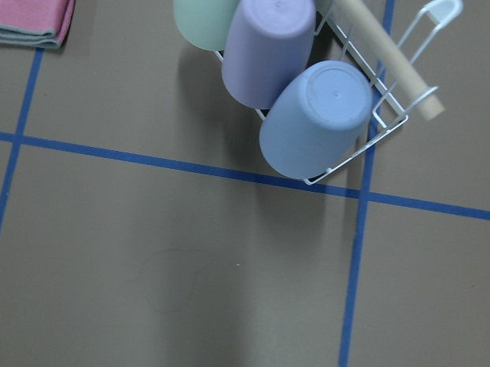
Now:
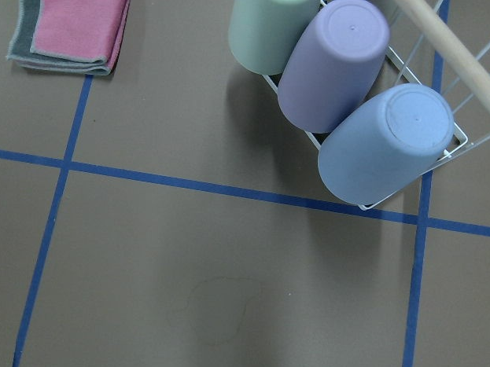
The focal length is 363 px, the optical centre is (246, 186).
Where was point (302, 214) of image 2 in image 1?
[250, 189]
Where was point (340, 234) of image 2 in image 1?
[286, 207]
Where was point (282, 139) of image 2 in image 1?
[233, 115]
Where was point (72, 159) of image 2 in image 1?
[24, 134]
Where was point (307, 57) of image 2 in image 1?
[238, 33]
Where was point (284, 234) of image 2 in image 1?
[232, 208]
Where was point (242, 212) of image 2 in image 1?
[193, 186]
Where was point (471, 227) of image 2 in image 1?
[410, 201]
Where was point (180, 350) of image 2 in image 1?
[132, 318]
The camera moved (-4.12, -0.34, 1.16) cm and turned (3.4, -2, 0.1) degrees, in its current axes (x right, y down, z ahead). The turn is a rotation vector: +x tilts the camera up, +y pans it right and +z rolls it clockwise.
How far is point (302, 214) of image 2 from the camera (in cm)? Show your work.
In image 1: (250, 189)
Lens distortion: small
Without the rotation = (250, 189) rotated by (-3.4, 2, -0.1) degrees = (263, 211)
Parallax in x = 263 - 302 = -39 px
Pixels from centre = 263 - 246 = 17 px
Depth = (focal length · move right - pixels from centre · move ahead) / parallax = (363 · (-4.12) - 17 · 1.16) / (-39) = (-1495.56 - 19.72) / (-39) = -1515.28 / (-39) = 38.9 cm
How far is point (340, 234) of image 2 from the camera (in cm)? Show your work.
In image 1: (286, 207)
Lens distortion: small
Without the rotation = (286, 207) rotated by (-3.4, 2, -0.1) degrees = (299, 229)
Parallax in x = 299 - 340 = -41 px
Pixels from centre = 299 - 246 = 53 px
Depth = (focal length · move right - pixels from centre · move ahead) / parallax = (363 · (-4.12) - 53 · 1.16) / (-41) = (-1495.56 - 61.48) / (-41) = -1557.04 / (-41) = 38.0 cm
